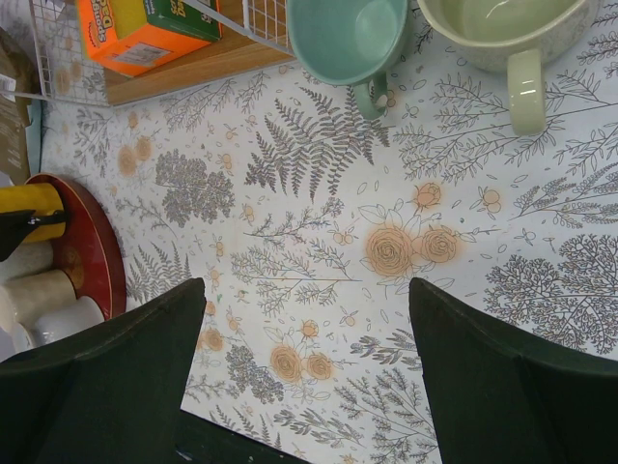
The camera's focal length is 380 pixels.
If a robot mixed up left and right and fetched what it thought was the right one of the green mug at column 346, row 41 and the handle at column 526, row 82 in this image, which would it bring, the handle or the green mug?
a) the handle
b) the green mug
b)
Of the two sideways gaps around the handle, is the gap to the left border the larger one?
a) yes
b) no
a)
